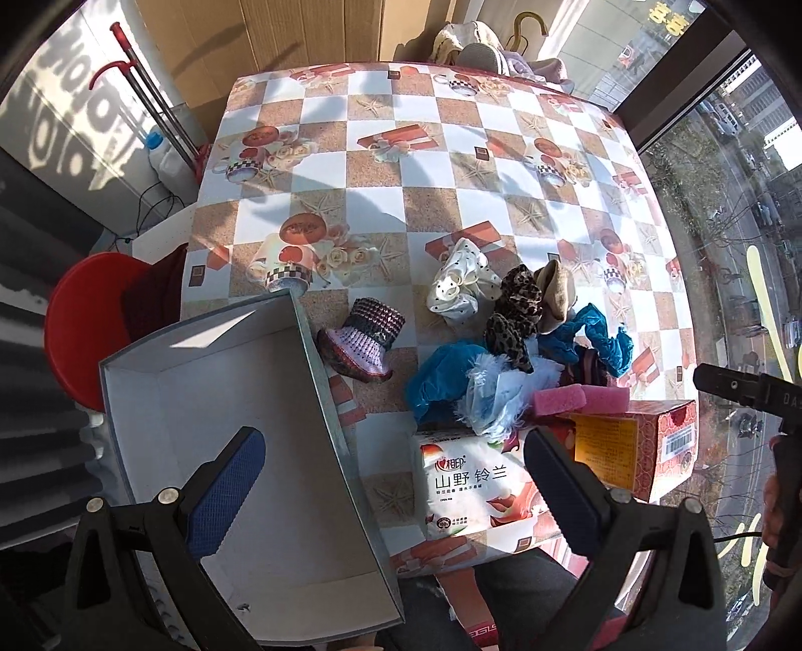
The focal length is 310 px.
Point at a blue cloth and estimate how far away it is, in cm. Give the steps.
Location: (438, 383)
Edge pixels: (420, 367), (465, 393)
Span in the image = √((465 − 420)² + (393 − 367)²) = 52 px
True span ≈ 4.6 cm
Distance = focal length × true span ÷ span in the image = 310 × 4.6 ÷ 52 = 27.4 cm
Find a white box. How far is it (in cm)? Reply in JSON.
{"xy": [302, 555], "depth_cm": 26.1}
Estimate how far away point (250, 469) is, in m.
0.098
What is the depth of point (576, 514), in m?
0.068
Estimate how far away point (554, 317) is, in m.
0.266
